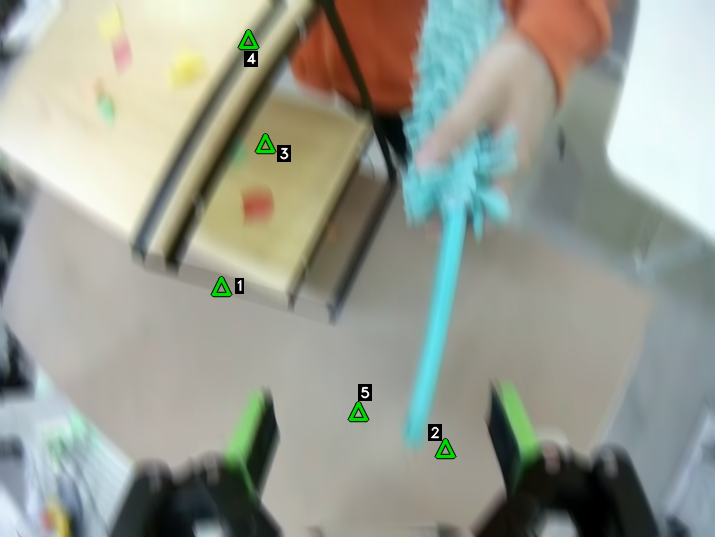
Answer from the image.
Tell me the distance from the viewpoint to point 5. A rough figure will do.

about 505 millimetres

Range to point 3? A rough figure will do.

about 411 millimetres

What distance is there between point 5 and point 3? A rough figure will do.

about 346 millimetres

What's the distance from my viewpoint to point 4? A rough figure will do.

about 209 millimetres

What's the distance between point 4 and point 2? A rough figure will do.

about 482 millimetres

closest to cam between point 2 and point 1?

point 2

